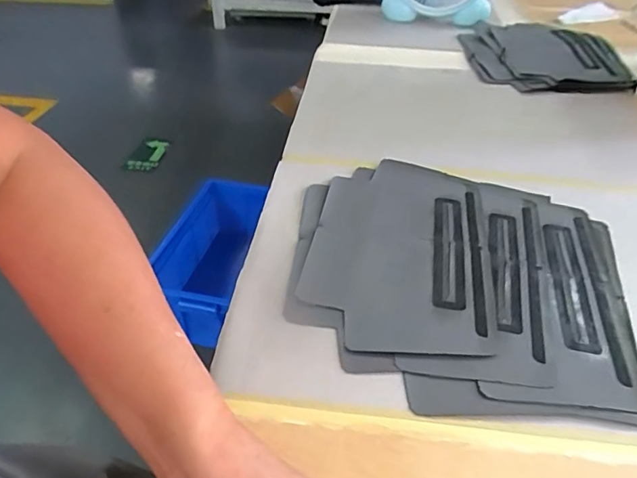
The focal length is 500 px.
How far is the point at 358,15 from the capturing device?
118.1cm

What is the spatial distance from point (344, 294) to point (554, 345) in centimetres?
17.5

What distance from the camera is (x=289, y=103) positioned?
6.460 ft

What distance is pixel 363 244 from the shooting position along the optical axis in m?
0.503

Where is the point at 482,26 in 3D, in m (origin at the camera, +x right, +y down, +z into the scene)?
(0.316, -0.410, 0.976)

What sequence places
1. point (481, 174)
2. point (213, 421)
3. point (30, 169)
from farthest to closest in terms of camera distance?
1. point (481, 174)
2. point (30, 169)
3. point (213, 421)

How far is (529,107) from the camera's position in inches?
31.95

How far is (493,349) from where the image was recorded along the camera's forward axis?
0.402 m

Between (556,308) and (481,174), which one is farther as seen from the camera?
(481,174)

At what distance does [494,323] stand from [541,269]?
93 millimetres

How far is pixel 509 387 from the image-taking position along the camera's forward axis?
0.377 m

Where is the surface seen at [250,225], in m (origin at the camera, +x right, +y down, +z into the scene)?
(-0.216, -0.044, 1.600)

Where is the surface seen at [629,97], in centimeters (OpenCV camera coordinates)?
(47.8, -21.7, 78.0)

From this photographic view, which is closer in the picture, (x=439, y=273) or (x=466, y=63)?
(x=439, y=273)

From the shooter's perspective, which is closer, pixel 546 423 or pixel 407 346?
pixel 546 423

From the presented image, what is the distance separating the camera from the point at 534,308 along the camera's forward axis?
0.436 meters

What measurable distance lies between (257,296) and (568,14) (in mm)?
909

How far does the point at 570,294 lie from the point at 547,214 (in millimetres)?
128

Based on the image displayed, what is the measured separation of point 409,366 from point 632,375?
169 mm

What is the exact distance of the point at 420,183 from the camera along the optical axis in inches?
22.99

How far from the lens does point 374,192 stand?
0.573 m

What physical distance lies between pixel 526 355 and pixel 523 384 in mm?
30

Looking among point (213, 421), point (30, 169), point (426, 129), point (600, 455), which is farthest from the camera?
point (426, 129)
